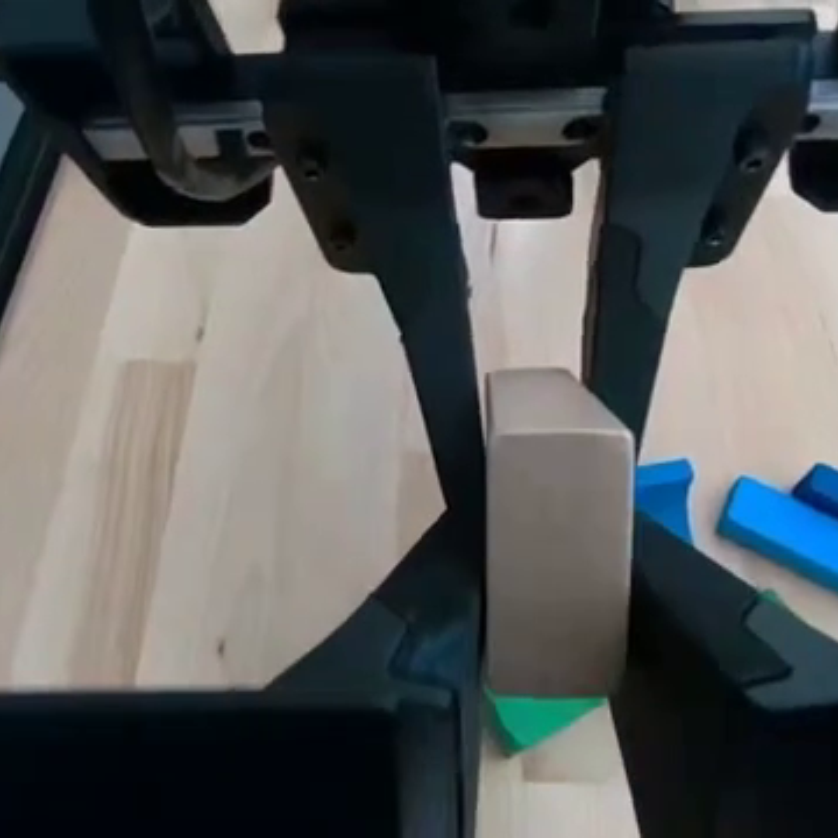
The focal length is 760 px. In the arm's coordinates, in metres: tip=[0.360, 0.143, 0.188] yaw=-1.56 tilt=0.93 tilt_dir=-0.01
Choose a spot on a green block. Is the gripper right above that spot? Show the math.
Green block: at (534, 720)
Spot straight below the gripper: (527, 542)
Offset right in the picture: about 0.019 m
Offset up in the picture: about 0.008 m, after correcting for the viewing angle (in raw pixels, the point is below the landing spot)
Picture right, in the arm's axes = (cos(yaw), sin(yaw)) = (cos(-1.56), sin(-1.56)) = (0.011, -1.000)
Picture up, in the arm's axes = (-sin(yaw), cos(yaw)) = (1.000, 0.011)
Move = offset right * picture right + offset up * picture up = 0.019 * (0.011, -1.000) + 0.008 * (1.000, 0.011) = (0.008, -0.019) m
Goal = tip + move = (0.360, 0.143) + (0.008, -0.019) = (0.368, 0.124) m
Length of the move = sqrt(0.008^2 + (-0.019)^2) = 0.021 m
Lined up (within 0.02 m)? 0.021 >= 0.02, so no
